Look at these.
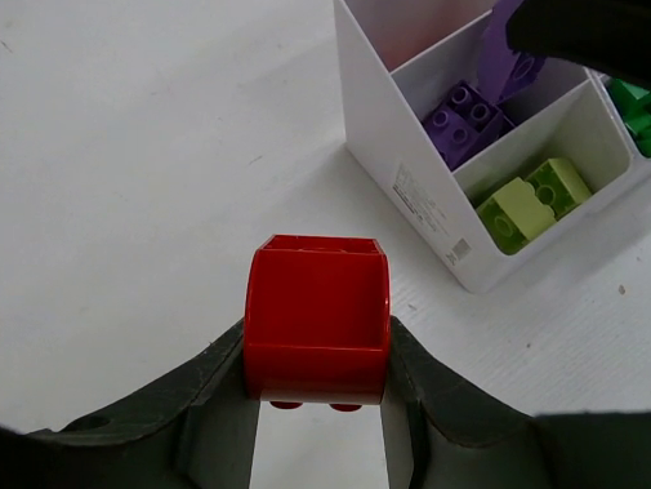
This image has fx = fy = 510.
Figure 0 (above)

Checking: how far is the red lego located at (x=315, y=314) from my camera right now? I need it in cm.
The red lego located at (x=315, y=314) sits about 11.8 cm away.
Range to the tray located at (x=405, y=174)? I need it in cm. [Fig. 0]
I'd estimate 28.6 cm.
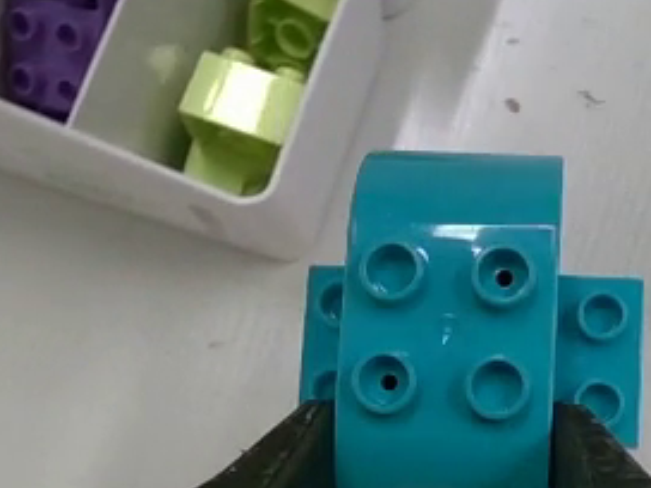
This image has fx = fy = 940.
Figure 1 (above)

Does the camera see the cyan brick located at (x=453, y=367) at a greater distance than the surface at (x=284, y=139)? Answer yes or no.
No.
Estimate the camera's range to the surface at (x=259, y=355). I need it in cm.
Its depth is about 31.8 cm.
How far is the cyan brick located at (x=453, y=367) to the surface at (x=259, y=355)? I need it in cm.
About 19.1 cm, straight-line.
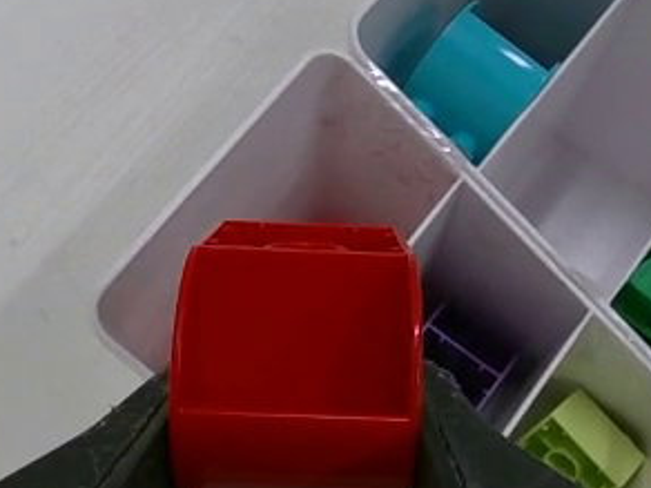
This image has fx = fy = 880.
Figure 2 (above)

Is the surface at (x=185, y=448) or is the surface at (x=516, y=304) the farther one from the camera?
the surface at (x=516, y=304)
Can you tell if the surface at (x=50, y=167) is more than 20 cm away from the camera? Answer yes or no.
Yes.
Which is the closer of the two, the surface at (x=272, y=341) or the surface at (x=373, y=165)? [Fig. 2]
The surface at (x=272, y=341), it seems.
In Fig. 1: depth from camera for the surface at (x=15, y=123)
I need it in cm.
Around 25.4 cm.
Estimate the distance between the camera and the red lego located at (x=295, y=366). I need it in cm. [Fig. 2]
Maybe 11.9 cm.
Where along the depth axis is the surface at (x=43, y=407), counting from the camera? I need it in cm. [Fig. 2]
Close to 32.7 cm.
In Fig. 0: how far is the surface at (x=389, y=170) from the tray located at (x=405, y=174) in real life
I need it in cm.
~2.2 cm
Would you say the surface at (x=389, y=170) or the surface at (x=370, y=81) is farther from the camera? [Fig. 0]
The surface at (x=389, y=170) is the farther one.
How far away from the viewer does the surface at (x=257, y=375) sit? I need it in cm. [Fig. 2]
Roughly 11.9 cm from the viewpoint.
